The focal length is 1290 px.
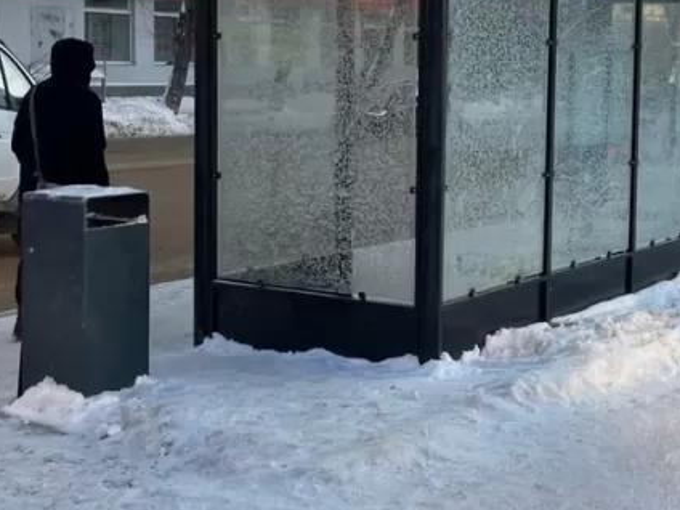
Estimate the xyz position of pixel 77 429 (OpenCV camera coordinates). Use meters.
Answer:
(-1.10, 0.73, 5.55)

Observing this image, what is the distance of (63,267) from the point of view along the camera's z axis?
18.8ft

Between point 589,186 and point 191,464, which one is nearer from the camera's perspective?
point 191,464

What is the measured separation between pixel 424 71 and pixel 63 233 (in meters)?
1.89

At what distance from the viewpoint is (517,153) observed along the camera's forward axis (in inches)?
283

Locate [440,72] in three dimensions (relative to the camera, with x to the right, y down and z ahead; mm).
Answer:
(493, -895, 6269)

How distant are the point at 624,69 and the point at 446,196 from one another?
2.50m

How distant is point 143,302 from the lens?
6.03 meters

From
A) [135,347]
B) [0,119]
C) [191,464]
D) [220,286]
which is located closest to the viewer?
[191,464]

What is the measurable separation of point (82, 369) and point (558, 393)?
84.6 inches

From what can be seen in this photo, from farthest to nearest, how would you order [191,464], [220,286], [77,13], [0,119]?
[77,13], [0,119], [220,286], [191,464]

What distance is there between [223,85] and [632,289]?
3.23 metres

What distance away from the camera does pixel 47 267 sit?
579cm

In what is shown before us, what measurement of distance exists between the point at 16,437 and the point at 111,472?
2.19 ft

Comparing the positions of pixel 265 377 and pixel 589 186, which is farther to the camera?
pixel 589 186

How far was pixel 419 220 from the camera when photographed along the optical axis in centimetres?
638

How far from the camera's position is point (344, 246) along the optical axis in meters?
6.91

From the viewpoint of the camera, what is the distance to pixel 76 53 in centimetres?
716

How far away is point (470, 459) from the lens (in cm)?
516

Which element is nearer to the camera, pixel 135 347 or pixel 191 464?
pixel 191 464

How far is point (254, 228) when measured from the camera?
23.2 ft

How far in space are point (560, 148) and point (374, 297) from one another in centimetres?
179

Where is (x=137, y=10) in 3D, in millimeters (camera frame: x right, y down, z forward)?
(-5776, -6980, 36781)
